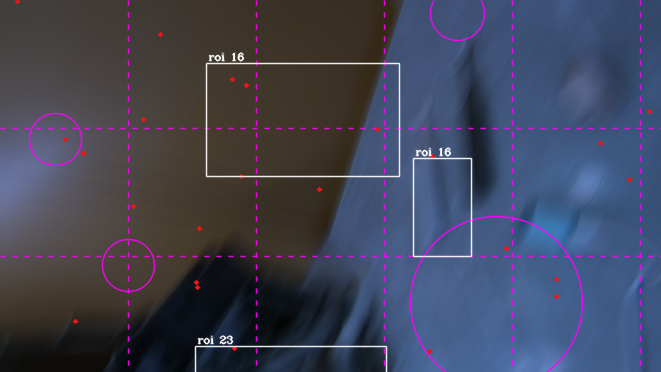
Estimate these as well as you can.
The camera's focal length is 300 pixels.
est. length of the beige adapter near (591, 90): 0.063 m
